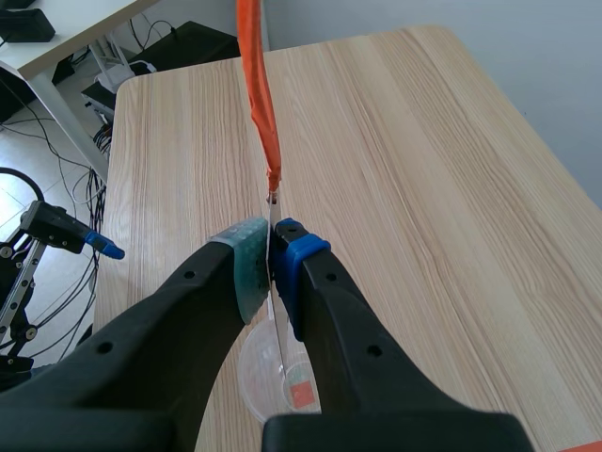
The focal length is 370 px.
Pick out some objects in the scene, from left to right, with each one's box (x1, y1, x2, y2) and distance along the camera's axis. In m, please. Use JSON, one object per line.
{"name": "white desk", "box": [0, 0, 158, 182], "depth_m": 0.727}
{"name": "black device", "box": [0, 8, 55, 43], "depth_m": 0.690}
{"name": "black device", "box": [82, 22, 240, 121], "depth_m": 1.163}
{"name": "white power adapter", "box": [96, 64, 135, 93], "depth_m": 1.052}

